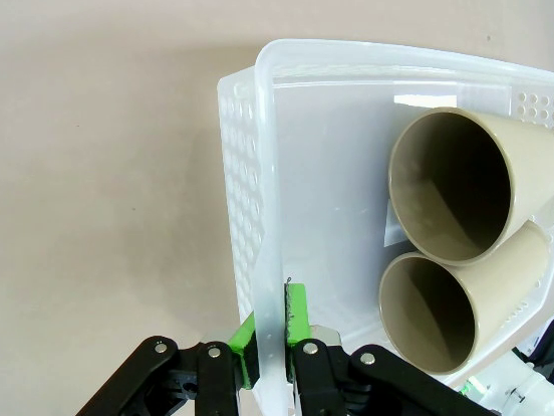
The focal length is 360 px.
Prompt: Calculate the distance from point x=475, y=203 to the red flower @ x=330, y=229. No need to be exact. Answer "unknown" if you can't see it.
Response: unknown

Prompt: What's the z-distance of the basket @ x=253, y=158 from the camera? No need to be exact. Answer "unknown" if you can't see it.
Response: About 118 millimeters.

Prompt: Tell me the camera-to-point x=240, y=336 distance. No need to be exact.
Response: About 120 millimeters.

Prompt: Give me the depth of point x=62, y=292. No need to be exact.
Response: About 183 millimeters.

